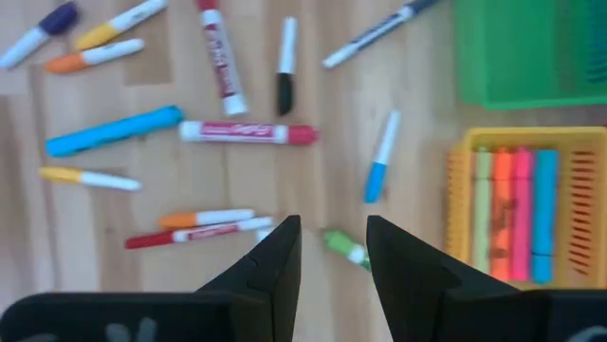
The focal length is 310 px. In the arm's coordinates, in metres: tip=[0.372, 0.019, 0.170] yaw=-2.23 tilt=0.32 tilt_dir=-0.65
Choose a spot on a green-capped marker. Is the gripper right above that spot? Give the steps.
Green-capped marker: pixel (344, 248)
Going straight down, the gripper lands at: (316, 184)
Error right in the image ≈ 0.025 m
Error up in the image ≈ -0.057 m
Image right, in the arm's axes = (cos(yaw), sin(yaw)) = (cos(-2.23), sin(-2.23)) = (-0.612, -0.790)
Image up, in the arm's axes = (-sin(yaw), cos(yaw)) = (0.790, -0.612)
Move = error right × image right + error up × image up = 0.025 × (-0.612, -0.790) + (-0.057) × (0.790, -0.612) = (-0.060, 0.015) m
Goal = tip + move = (0.372, 0.019) + (-0.060, 0.015) = (0.312, 0.034) m
Length of the move = √((-0.060)² + 0.015²) = 0.062 m
Lined up (within 0.02 m)? 0.062 ≥ 0.02, so no
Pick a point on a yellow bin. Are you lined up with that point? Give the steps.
Yellow bin: pixel (512, 204)
Going straight down, the gripper lands at: (316, 184)
Error right in the image ≈ 0.175 m
Error up in the image ≈ -0.016 m
Image right, in the arm's axes = (cos(yaw), sin(yaw)) = (cos(-2.23), sin(-2.23)) = (-0.612, -0.790)
Image up, in the arm's axes = (-sin(yaw), cos(yaw)) = (0.790, -0.612)
Move = error right × image right + error up × image up = 0.175 × (-0.612, -0.790) + (-0.016) × (0.790, -0.612) = (-0.120, -0.128) m
Goal = tip + move = (0.372, 0.019) + (-0.120, -0.128) = (0.252, -0.109) m
Length of the move = √((-0.120)² + (-0.128)²) = 0.175 m
Lined up (within 0.02 m)? 0.175 ≥ 0.02, so no
